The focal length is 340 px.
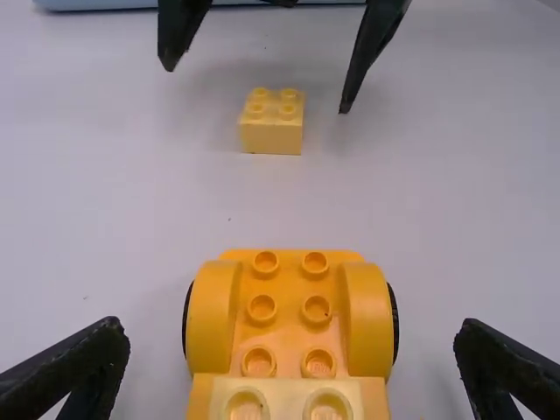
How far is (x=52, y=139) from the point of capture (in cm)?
19.7

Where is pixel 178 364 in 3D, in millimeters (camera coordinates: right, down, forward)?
(-36, 50, 113)

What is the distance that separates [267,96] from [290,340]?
136 mm

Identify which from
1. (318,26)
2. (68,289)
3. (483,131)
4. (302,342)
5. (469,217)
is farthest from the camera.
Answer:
(318,26)

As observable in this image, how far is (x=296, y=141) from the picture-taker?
17.8 cm

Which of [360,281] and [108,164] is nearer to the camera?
[360,281]

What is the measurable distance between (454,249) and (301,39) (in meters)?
0.229

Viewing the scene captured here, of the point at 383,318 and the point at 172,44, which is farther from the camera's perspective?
the point at 172,44

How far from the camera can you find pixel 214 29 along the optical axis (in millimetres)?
309

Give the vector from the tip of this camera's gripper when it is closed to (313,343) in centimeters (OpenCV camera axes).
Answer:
(0.7, 0.2, 0.1)

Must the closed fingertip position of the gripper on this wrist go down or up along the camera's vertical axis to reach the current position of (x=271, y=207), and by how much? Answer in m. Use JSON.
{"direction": "up", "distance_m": 0.037}

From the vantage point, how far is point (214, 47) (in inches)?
11.06

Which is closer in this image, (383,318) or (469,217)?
(383,318)

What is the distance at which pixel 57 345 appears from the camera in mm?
74

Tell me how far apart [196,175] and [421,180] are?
11.5cm

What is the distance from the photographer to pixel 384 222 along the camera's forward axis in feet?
0.504

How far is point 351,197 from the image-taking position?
0.540ft

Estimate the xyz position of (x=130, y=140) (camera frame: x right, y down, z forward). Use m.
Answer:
(-0.090, -0.042, 0.196)

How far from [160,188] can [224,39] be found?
7.26 inches

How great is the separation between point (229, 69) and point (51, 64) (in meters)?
0.141

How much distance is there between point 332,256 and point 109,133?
16.0 cm

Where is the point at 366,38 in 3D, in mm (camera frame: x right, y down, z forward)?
(35, -77, 150)

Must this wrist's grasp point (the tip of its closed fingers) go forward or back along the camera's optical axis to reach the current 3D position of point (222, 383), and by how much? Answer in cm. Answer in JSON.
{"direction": "back", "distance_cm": 2.3}

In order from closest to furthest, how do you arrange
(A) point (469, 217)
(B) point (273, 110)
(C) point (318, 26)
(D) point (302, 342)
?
(D) point (302, 342), (A) point (469, 217), (B) point (273, 110), (C) point (318, 26)

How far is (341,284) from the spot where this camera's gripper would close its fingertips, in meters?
0.022

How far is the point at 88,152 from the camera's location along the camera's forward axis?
189 mm

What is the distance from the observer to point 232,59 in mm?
265
